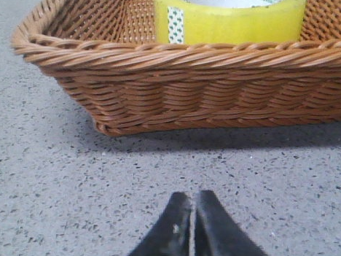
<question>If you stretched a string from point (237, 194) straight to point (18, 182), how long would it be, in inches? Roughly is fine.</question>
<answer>5 in</answer>
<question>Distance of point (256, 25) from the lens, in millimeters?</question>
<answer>224 mm</answer>
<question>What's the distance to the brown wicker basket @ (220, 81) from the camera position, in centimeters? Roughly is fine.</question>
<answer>19 cm</answer>
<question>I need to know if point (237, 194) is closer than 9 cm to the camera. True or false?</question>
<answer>false</answer>
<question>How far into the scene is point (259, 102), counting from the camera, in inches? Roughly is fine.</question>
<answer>8 in</answer>
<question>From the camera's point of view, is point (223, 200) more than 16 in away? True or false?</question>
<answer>false</answer>
